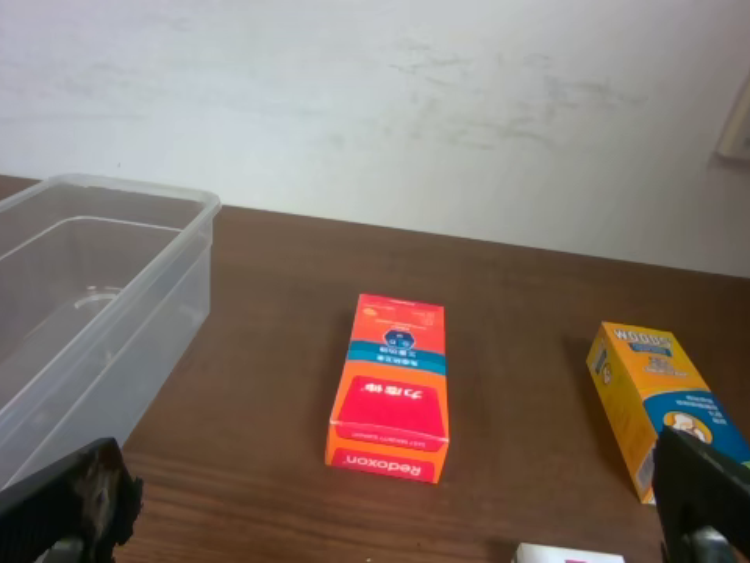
> What horizontal direction, left or right, takes the container @ x=41, y=305 to the box @ x=389, y=424 in this picture?
right
> The box @ x=389, y=424 doesn't move. Which direction in the frame, up or down, does the container @ x=41, y=305 have to travel to reach it?
down
